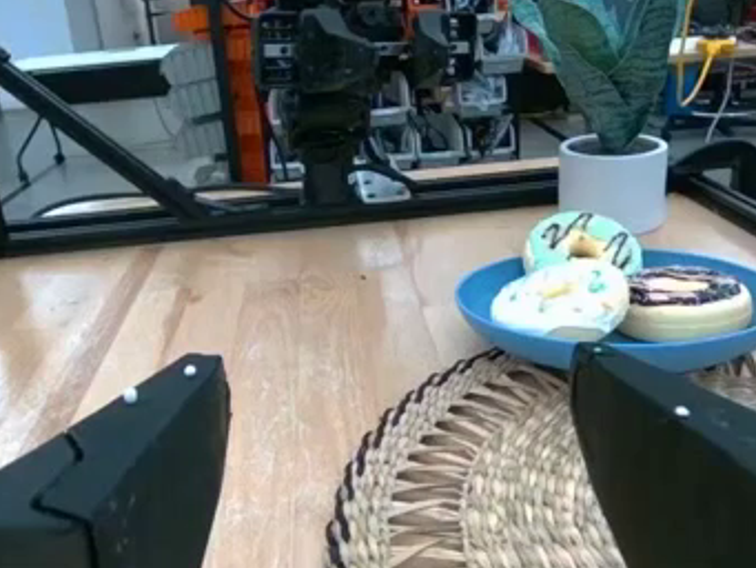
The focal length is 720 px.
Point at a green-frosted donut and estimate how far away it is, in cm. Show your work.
Location: (575, 234)
Edge pixels: (529, 240), (639, 245)
Apparent size = √((639 - 529)² + (245 - 240)²) = 110 px
Actual size ≈ 7.6 cm
Distance from the camera = focal length × actual size / apparent size = 720 × 7.6 / 110 = 49.7 cm
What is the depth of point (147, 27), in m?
4.95
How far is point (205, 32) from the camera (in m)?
2.69
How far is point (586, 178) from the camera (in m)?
0.63
